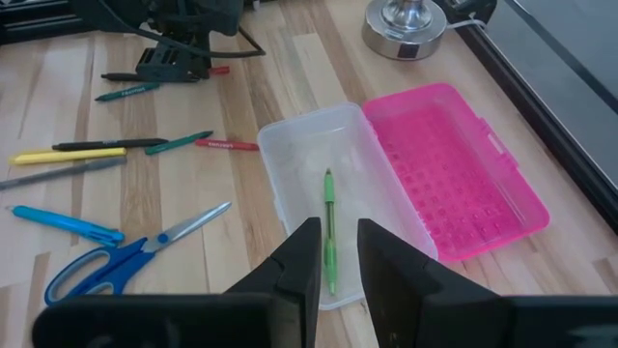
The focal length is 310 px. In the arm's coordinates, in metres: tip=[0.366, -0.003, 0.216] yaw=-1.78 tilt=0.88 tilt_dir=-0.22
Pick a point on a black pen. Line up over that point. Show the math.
Black pen: pixel (131, 143)
Spot straight below the gripper: (317, 311)
Offset right in the picture ≈ -0.236 m
Offset up in the picture ≈ 0.198 m
Picture right, in the arm's axes = (cos(yaw), sin(yaw)) = (cos(-1.78), sin(-1.78)) = (-0.208, -0.978)
Picture up, in the arm's axes = (-sin(yaw), cos(yaw)) = (0.978, -0.208)
Move = offset right × picture right + offset up × picture up = -0.236 × (-0.208, -0.978) + 0.198 × (0.978, -0.208) = (0.243, 0.190) m
New position = tip + move = (0.366, -0.003) + (0.243, 0.190) = (0.609, 0.187) m
Distance to move = √(0.243² + 0.190²) = 0.308 m
Lined up before moving (within 0.02 m)? 0.308 ≥ 0.02, so no
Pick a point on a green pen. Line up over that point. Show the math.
Green pen: pixel (329, 188)
Spot straight below the gripper: (317, 311)
Offset right in the picture ≈ 0.015 m
Offset up in the picture ≈ 0.132 m
Picture right, in the arm's axes = (cos(yaw), sin(yaw)) = (cos(-1.78), sin(-1.78)) = (-0.208, -0.978)
Picture up, in the arm's axes = (-sin(yaw), cos(yaw)) = (0.978, -0.208)
Move = offset right × picture right + offset up × picture up = 0.015 × (-0.208, -0.978) + 0.132 × (0.978, -0.208) = (0.126, -0.042) m
New position = tip + move = (0.366, -0.003) + (0.126, -0.042) = (0.492, -0.045) m
Distance to move = √(0.126² + (-0.042)²) = 0.133 m
Lined up before moving (within 0.02 m)? 0.133 ≥ 0.02, so no
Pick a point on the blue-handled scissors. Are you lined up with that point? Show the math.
Blue-handled scissors: pixel (129, 256)
Spot straight below the gripper: (317, 311)
Offset right in the picture ≈ -0.197 m
Offset up in the picture ≈ 0.052 m
Picture right, in the arm's axes = (cos(yaw), sin(yaw)) = (cos(-1.78), sin(-1.78)) = (-0.208, -0.978)
Picture up, in the arm's axes = (-sin(yaw), cos(yaw)) = (0.978, -0.208)
Move = offset right × picture right + offset up × picture up = -0.197 × (-0.208, -0.978) + 0.052 × (0.978, -0.208) = (0.092, 0.182) m
New position = tip + move = (0.366, -0.003) + (0.092, 0.182) = (0.458, 0.179) m
Distance to move = √(0.092² + 0.182²) = 0.204 m
Lined up (within 0.02 m)? 0.204 ≥ 0.02, so no
